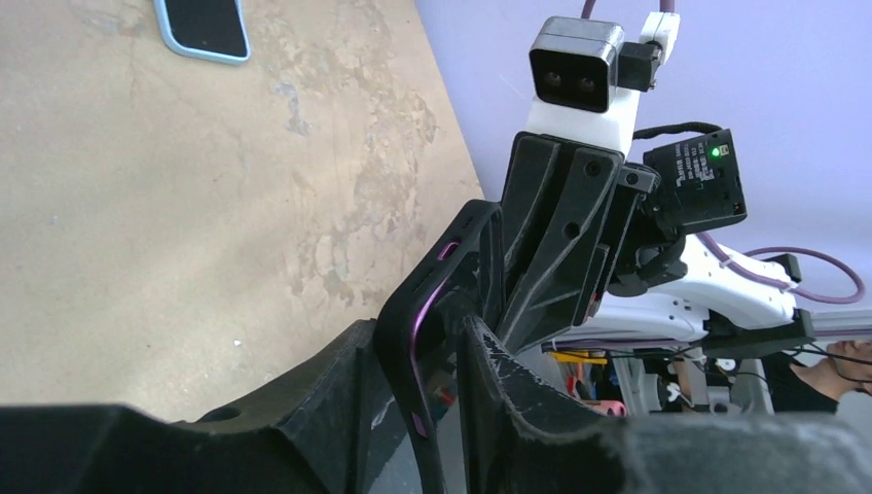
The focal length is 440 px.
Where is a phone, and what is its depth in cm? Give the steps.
Location: (203, 23)
Edges: (160, 32), (246, 32)
Size in pixels = 246 − 160 = 86 px
Real size ≈ 7.6 cm
Distance from the camera = focal length × real size / size in pixels = 440 × 7.6 / 86 = 38.9 cm
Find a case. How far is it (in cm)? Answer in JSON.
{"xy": [396, 317], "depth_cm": 13.5}
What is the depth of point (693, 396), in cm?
85.4
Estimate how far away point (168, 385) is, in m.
0.32
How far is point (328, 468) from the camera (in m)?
0.09
